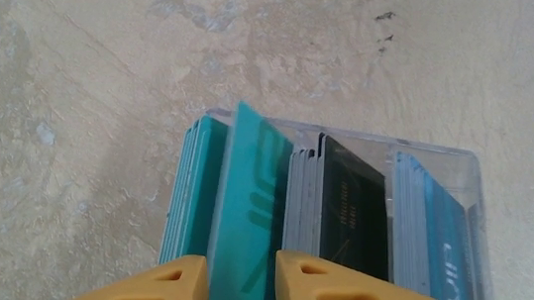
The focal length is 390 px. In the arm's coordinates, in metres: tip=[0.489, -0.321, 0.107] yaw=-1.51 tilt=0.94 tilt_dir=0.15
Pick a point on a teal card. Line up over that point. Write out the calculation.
Teal card: pixel (244, 209)
Spot straight below the gripper: (244, 275)
Offset right in the image ≈ 0.000 m
Offset up in the image ≈ 0.019 m
Image right, in the arm's axes = (cos(yaw), sin(yaw)) = (cos(-1.51), sin(-1.51)) = (0.061, -0.998)
Image up, in the arm's axes = (-sin(yaw), cos(yaw)) = (0.998, 0.061)
Move = offset right × image right + offset up × image up = 0.000 × (0.061, -0.998) + 0.019 × (0.998, 0.061) = (0.019, 0.001) m
Goal = tip + move = (0.489, -0.321) + (0.019, 0.001) = (0.508, -0.320) m
Length of the move = √(0.019² + 0.001²) = 0.019 m
Lined up already (within 0.02 m)? 0.019 < 0.02, so yes
